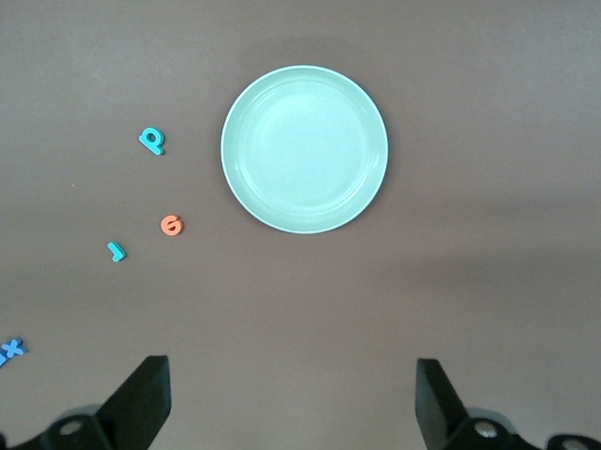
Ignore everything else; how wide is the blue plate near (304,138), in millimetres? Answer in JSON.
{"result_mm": 196}

